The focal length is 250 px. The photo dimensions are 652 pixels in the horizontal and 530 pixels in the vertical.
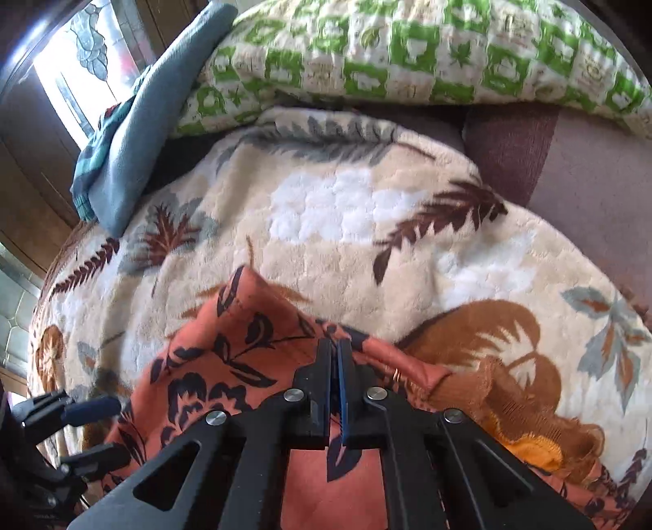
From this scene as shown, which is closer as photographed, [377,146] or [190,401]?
[190,401]

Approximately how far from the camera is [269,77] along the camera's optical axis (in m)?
0.186

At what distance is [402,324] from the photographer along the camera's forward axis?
146 mm

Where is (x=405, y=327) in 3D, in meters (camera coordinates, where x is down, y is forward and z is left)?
(0.029, 0.145, -0.045)

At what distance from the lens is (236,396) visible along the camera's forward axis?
0.106 meters

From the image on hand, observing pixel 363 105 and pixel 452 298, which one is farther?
pixel 363 105

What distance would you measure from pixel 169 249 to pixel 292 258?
0.420 ft

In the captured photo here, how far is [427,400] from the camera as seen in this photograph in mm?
109

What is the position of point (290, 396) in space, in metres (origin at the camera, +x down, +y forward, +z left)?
(0.038, 0.073, 0.013)

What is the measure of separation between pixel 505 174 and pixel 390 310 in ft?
0.691

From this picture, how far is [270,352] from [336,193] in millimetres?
142

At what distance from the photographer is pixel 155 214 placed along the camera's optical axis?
235 mm

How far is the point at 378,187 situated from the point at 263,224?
0.328ft

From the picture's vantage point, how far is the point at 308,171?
21.7 centimetres

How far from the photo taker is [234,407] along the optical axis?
10.4cm

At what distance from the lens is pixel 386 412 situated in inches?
2.64

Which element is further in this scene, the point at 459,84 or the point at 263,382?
the point at 459,84
